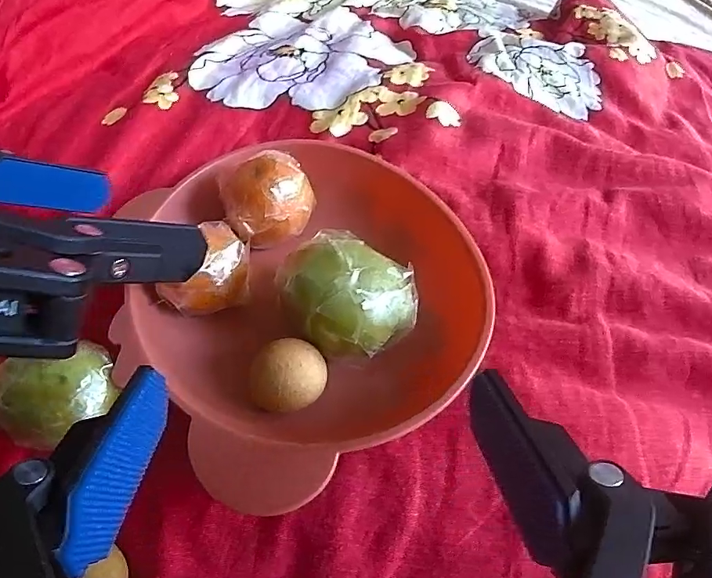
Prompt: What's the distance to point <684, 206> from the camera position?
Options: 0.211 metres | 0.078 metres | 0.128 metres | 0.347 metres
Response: 0.211 metres

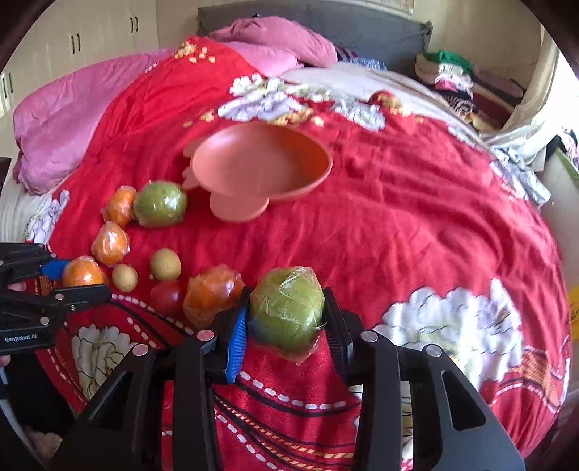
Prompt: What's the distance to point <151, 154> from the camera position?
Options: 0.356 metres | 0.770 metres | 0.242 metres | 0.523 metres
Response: 0.242 metres

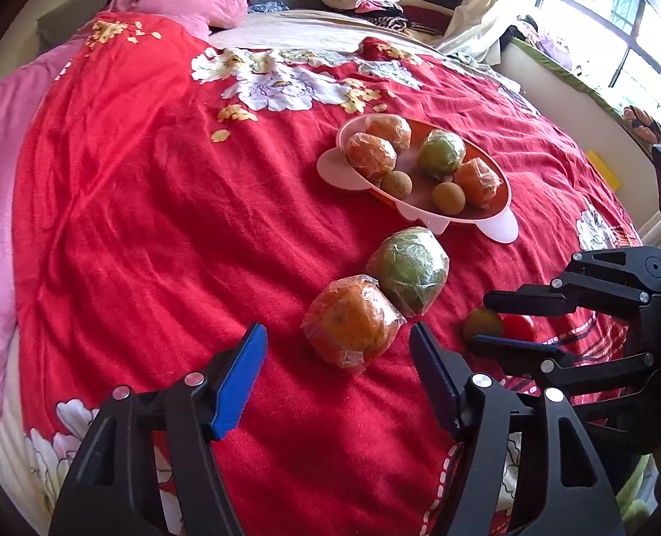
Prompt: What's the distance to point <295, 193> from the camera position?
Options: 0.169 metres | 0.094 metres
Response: 0.169 metres

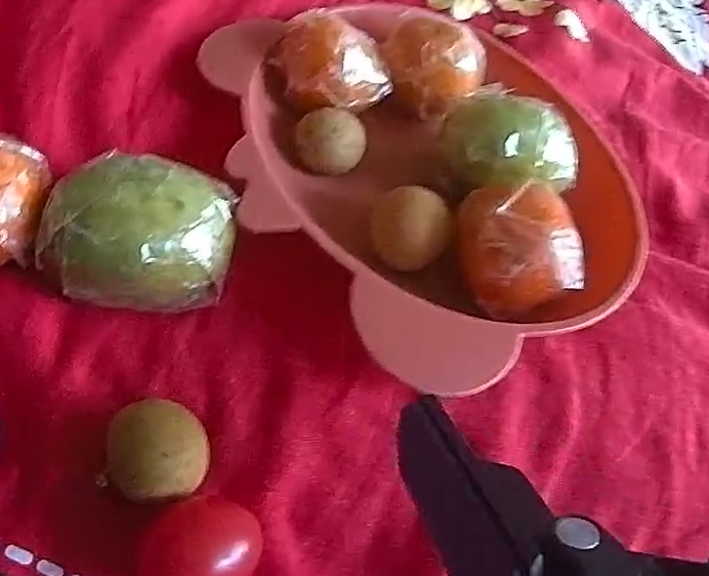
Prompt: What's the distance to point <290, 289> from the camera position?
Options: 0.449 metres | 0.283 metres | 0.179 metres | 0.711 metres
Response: 0.179 metres

